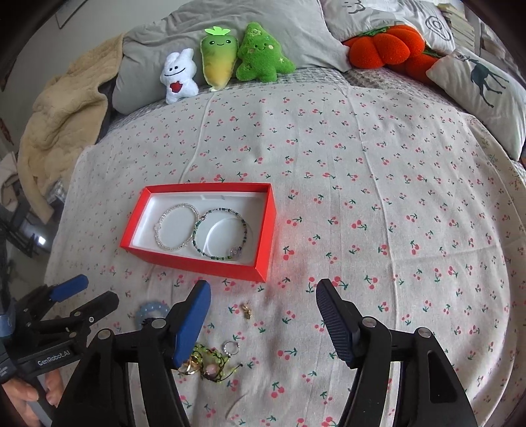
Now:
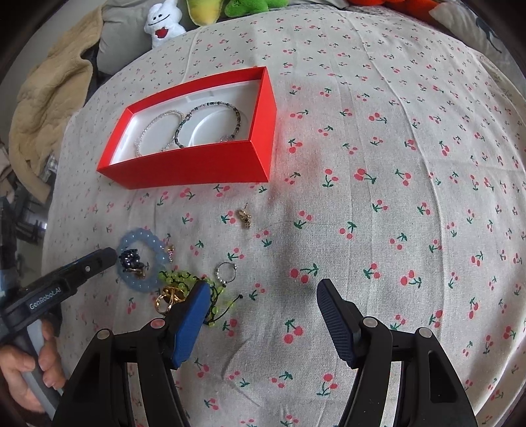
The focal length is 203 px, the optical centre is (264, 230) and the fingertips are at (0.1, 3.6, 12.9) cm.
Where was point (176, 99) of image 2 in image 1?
[192, 194]
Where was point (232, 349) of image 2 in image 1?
[234, 399]
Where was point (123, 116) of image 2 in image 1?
[142, 194]
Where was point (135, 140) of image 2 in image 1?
[155, 225]
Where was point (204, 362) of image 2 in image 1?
[212, 407]
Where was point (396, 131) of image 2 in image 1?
[373, 238]
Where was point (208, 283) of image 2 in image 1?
[217, 354]
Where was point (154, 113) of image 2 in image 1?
[171, 200]
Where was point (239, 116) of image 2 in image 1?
[246, 228]
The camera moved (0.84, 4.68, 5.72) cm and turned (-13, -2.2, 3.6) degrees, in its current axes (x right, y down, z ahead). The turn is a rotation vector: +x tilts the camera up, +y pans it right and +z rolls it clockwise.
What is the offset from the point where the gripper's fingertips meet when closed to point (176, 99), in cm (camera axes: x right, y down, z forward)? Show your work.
In image 1: (192, 194)
Lens distortion: too large to triangulate
Depth ≈ 16.6 cm
Right of the camera ≈ -9.2 cm
Down from the camera ≈ -13.8 cm
From the fingertips = (right, down, depth) − fingertips = (-9.2, -13.8, 16.6) − (0.1, 3.6, 12.9) = (-9.3, -17.4, 3.7) cm
Between the fingers? no
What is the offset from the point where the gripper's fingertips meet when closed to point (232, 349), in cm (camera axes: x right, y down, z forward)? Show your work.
In image 1: (234, 399)
Lens distortion: too large to triangulate
Depth ≈ 12.4 cm
Right of the camera ≈ -2.2 cm
Down from the camera ≈ 8.3 cm
From the fingertips = (right, down, depth) − fingertips = (-2.2, 8.3, 12.4) − (0.1, 3.6, 12.9) = (-2.3, 4.7, -0.5) cm
Between the fingers? no
